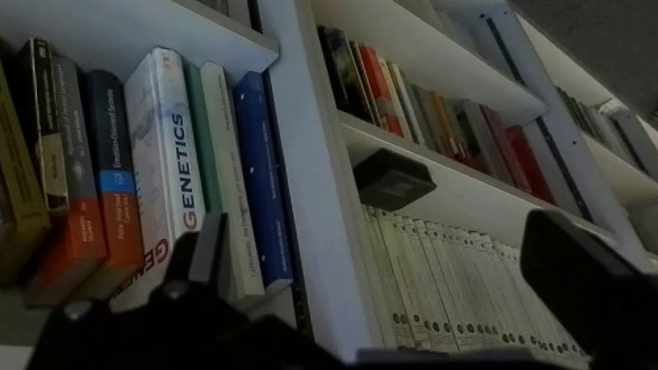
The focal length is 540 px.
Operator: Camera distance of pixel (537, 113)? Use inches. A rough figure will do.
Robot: Roughly 62 inches.
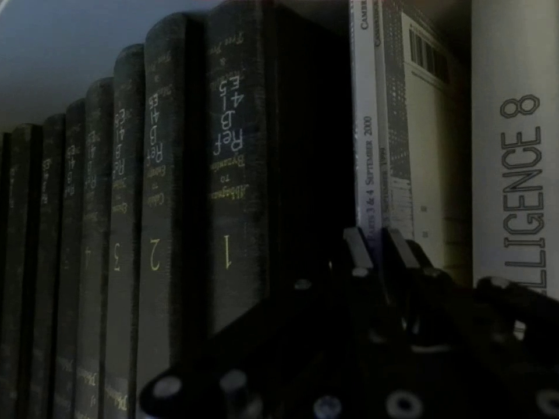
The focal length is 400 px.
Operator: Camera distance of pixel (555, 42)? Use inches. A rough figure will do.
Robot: Roughly 6 inches.
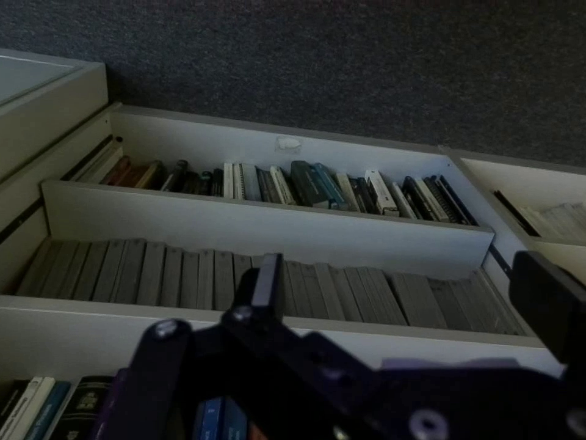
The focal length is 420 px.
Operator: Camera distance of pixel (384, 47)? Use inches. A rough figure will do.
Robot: Roughly 46 inches.
